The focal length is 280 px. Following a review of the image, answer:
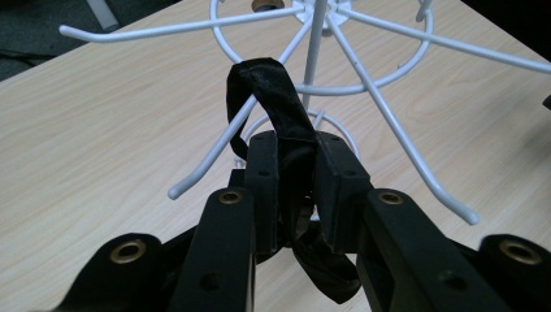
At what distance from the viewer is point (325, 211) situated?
0.303ft

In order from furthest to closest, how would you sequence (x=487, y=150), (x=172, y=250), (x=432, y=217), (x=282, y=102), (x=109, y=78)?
(x=109, y=78) → (x=487, y=150) → (x=432, y=217) → (x=282, y=102) → (x=172, y=250)

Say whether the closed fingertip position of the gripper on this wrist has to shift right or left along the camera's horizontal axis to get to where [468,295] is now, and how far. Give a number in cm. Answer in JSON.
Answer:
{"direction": "right", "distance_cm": 2.3}

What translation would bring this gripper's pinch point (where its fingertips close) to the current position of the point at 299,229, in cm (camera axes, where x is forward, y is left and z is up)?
(0.4, 0.0, -2.8)

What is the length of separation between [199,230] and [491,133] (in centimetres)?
40.0

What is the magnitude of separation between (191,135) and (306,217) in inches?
9.70

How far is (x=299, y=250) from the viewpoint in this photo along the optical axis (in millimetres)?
113

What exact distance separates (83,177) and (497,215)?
0.451m

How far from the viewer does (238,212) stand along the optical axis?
0.230 feet

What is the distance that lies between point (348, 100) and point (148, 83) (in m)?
0.256

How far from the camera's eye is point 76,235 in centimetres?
28.3

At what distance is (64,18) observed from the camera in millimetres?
1253

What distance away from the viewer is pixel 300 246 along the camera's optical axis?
0.115 m

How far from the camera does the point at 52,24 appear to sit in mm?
1239

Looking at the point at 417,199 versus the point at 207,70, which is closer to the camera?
the point at 417,199

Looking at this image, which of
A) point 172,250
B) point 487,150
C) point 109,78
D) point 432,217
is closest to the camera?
point 172,250

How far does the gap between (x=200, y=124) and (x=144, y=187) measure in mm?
95

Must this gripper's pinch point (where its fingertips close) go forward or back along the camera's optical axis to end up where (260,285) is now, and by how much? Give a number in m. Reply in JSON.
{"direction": "forward", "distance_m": 0.156}

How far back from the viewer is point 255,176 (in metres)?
0.083

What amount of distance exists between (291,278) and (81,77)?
358 mm

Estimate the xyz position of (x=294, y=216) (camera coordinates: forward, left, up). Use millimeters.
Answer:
(111, -7, -24)

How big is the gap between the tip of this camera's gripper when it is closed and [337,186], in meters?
0.030

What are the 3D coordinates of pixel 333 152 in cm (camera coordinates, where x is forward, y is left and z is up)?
(9.7, -2.0, 0.1)

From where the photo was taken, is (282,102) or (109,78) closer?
(282,102)

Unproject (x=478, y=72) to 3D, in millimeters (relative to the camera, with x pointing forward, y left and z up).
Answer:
(382, -277, 115)

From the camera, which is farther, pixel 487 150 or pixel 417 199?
pixel 487 150

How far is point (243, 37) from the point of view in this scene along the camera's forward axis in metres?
0.395
